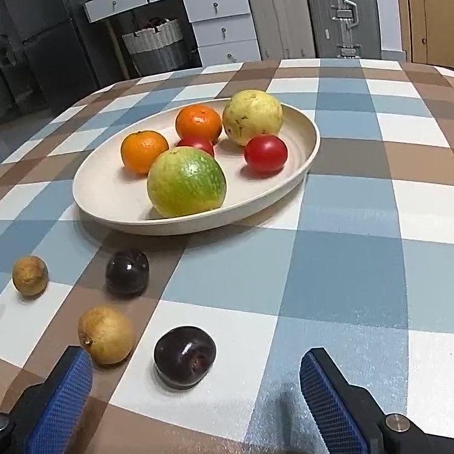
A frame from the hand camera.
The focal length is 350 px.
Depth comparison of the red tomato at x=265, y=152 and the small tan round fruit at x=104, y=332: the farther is the red tomato.
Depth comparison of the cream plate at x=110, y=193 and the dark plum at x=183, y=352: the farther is the cream plate.
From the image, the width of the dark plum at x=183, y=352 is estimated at 2.9cm.
